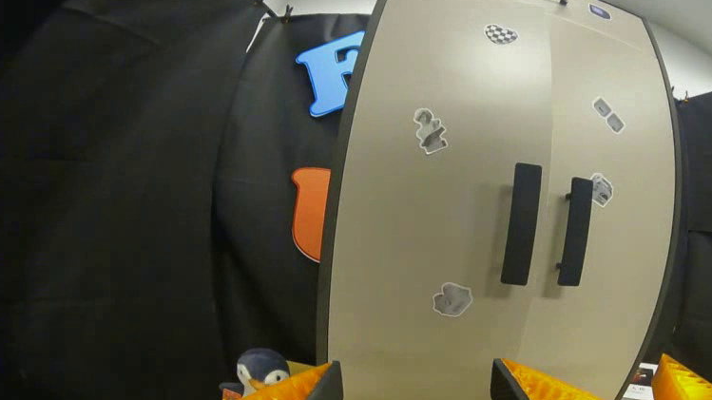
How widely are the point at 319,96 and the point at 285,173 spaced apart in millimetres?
294

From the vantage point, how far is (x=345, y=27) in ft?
2.989

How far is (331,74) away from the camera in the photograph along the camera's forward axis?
0.910m

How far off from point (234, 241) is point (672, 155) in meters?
1.069

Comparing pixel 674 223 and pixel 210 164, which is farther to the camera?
pixel 210 164

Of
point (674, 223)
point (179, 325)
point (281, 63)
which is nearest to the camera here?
point (674, 223)

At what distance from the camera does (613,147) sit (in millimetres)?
257

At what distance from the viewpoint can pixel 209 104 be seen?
2.557ft

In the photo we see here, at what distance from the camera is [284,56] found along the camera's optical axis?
3.025ft

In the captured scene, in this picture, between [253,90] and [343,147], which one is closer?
[343,147]

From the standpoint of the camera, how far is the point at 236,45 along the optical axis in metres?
0.800

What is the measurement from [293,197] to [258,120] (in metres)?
0.303

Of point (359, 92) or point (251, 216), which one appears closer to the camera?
point (359, 92)

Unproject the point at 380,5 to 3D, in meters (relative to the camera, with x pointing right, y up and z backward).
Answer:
(0.012, 0.312, -0.345)

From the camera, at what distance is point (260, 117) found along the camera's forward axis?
2.975 feet

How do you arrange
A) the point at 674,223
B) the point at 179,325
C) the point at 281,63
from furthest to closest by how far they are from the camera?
the point at 281,63
the point at 179,325
the point at 674,223

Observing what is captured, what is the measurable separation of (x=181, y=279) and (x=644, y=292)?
40.25 inches

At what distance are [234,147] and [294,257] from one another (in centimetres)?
43.1

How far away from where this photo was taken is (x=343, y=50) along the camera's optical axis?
904 mm

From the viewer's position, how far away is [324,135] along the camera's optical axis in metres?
0.932

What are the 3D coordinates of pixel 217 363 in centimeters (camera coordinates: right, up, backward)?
(-53.3, -60.9, -84.6)

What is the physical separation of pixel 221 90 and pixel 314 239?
60.4 cm

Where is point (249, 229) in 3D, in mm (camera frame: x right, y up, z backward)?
(-337, -94, -910)
